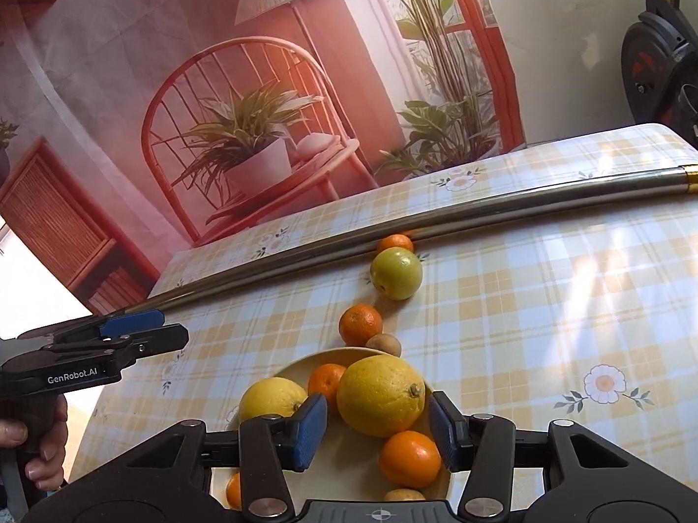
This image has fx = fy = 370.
**Is the yellow-green fruit at (394, 273) down or up from the bowl at (343, 470), going by the image?**
up

**Is the yellow-green fruit at (394, 273) too big across to fit between gripper fingers set to 1.1 in? Return a boolean.**
true

**Which direction in the image, down or up, should the orange at (408, 457) be moved toward the small brown kiwi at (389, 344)?**
up

**Looking at the yellow-green fruit at (394, 273), would the orange at (408, 457) have to come closer to the camera or go farther from it to end up there?**
farther

